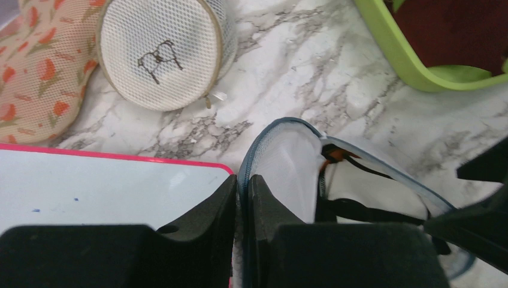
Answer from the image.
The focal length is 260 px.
The bag at (x=333, y=179) lies roughly 8in from the fingertips.
The approach depth from the fingertips to the dark red garment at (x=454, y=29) is about 10in.
The side of the gripper that the dark red garment is on is the right.
